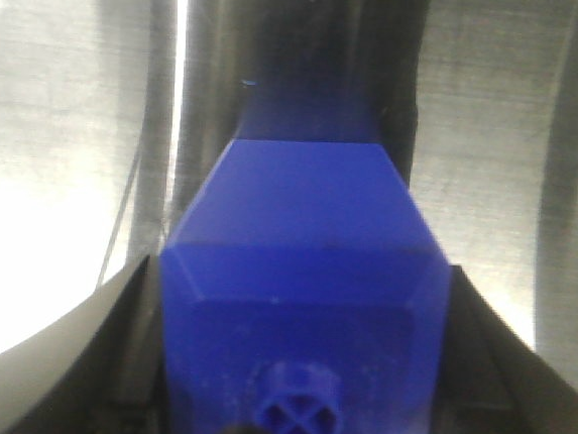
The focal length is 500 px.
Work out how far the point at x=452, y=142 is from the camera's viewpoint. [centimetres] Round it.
14 centimetres

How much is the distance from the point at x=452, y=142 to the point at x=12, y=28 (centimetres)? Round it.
12 centimetres

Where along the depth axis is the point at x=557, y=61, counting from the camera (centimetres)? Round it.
13 centimetres

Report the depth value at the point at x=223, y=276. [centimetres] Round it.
8 centimetres

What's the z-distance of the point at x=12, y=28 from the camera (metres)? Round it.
0.13 metres

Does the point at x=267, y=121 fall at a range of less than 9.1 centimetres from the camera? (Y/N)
N

